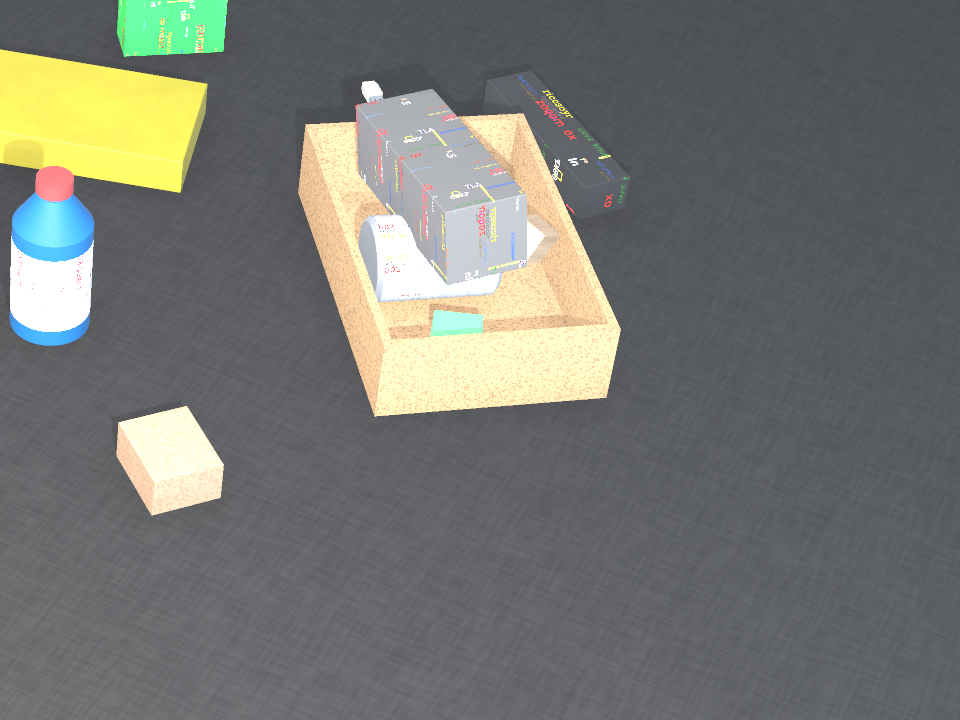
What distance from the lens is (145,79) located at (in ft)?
8.31

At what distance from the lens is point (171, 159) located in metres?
2.45

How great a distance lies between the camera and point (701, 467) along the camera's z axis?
2280mm

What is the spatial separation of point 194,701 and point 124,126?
65.3 cm

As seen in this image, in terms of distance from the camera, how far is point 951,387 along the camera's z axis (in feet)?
7.88

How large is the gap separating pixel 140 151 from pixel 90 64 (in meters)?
0.14

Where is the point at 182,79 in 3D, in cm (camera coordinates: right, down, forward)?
(-27.7, -26.1, 259.9)

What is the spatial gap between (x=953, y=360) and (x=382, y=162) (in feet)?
1.73

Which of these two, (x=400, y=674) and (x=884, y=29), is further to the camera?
(x=884, y=29)

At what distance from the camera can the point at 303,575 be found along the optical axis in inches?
83.78

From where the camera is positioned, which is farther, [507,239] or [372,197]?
[372,197]

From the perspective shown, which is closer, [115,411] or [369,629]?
[369,629]

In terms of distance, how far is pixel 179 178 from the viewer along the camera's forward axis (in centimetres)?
245.7

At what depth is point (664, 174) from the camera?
8.473 feet

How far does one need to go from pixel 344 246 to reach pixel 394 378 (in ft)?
0.47

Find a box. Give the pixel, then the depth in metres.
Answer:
[169,460], 2.151 metres

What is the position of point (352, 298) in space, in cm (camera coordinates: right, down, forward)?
(-10.6, -5.1, 232.1)

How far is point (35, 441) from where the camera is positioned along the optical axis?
2202 millimetres
